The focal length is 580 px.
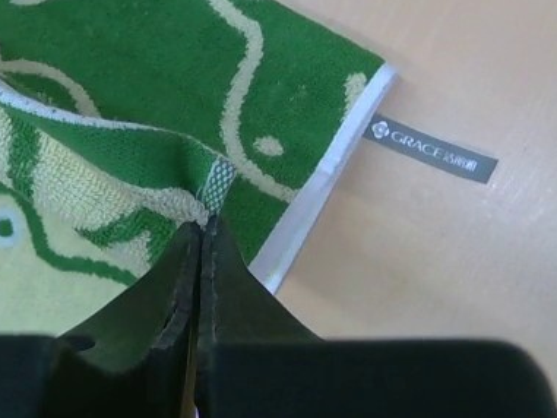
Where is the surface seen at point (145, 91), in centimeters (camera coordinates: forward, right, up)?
(23.5, -5.6, 4.9)

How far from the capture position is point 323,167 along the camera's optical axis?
23.7cm

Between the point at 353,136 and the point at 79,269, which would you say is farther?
the point at 79,269

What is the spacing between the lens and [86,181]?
0.148 meters

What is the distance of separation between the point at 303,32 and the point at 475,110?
0.272ft

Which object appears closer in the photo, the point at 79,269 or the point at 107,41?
the point at 107,41

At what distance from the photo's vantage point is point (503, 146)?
10.16 inches

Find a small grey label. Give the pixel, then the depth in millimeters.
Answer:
(432, 151), 261 millimeters

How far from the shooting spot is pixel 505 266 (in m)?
0.263

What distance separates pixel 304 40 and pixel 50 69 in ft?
0.362

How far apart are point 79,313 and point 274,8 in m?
0.175

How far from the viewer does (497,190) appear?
0.260 m

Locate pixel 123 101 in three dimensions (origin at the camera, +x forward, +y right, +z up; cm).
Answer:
(22.8, -6.3, 4.4)

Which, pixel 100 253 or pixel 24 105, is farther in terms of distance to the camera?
pixel 100 253

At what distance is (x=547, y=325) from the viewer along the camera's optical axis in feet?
0.865

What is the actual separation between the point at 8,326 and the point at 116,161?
19.0 cm

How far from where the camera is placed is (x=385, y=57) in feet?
0.852

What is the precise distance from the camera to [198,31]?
25.1cm
